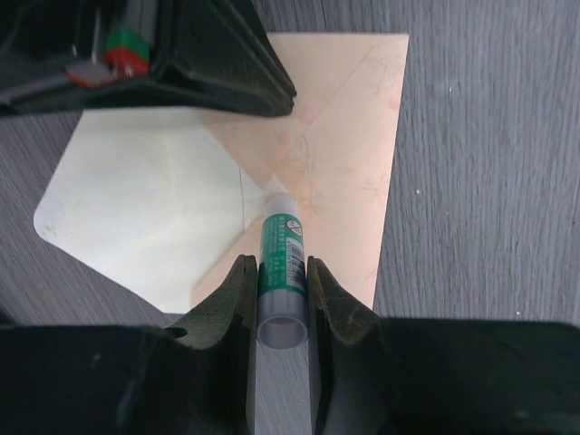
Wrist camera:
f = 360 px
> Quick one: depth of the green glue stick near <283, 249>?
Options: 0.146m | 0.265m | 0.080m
0.146m
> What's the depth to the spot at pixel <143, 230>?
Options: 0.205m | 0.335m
0.205m
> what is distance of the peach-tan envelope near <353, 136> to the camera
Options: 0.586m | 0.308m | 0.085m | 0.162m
0.162m
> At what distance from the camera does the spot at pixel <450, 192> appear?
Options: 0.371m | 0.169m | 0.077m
0.169m
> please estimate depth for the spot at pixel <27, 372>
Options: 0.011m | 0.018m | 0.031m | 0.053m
0.031m
